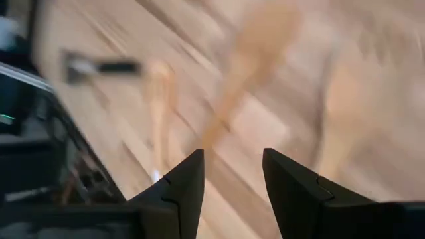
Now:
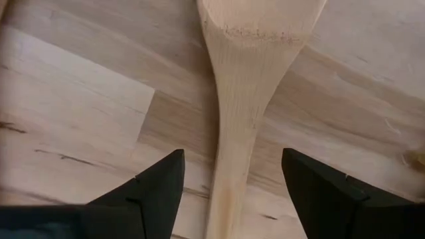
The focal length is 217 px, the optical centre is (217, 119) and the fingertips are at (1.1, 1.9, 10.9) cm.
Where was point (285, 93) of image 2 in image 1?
[359, 152]
